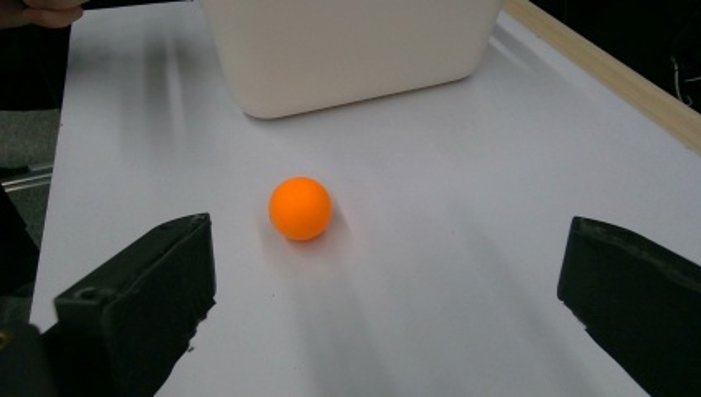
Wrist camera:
Compute the depth of point <422, 177> in camera coordinates. No need to be exact. Answer in a sentence.
=> The depth is 28 centimetres.
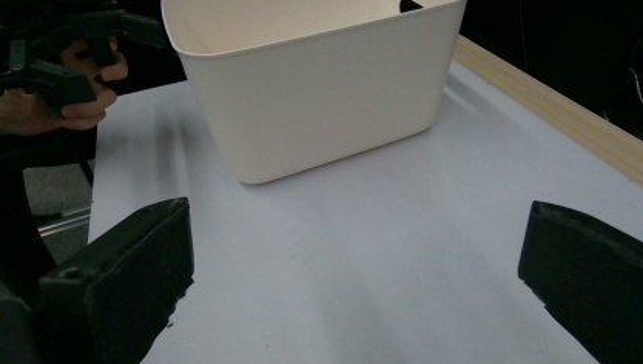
Compute the depth of point <256, 227> in camera coordinates. No need to be exact. Answer in a sentence.
=> The depth is 31 centimetres.
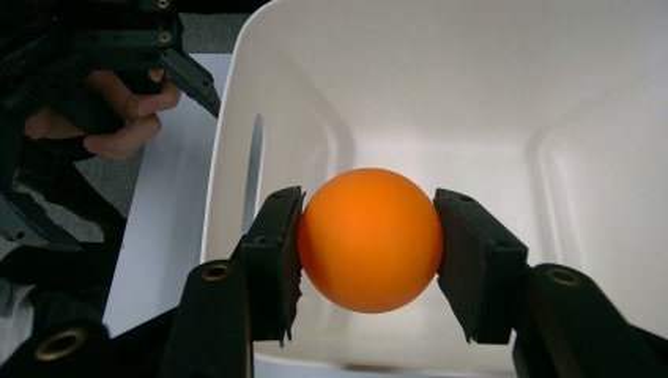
Compute the depth of point <25, 92> in camera coordinates. No need to be exact. Answer in a sentence.
=> The depth is 17 centimetres.
